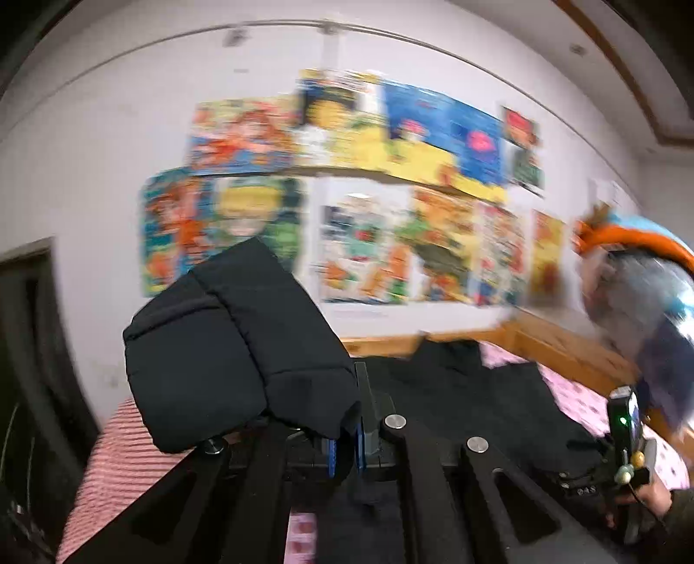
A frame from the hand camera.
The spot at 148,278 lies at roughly 25.6 in from the camera.
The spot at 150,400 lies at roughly 2.6 in from the camera.
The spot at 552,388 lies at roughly 18.6 in from the camera.
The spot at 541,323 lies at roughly 30.3 in from the camera.
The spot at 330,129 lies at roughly 25.1 in from the camera.
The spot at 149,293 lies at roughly 26.0 in from the camera.
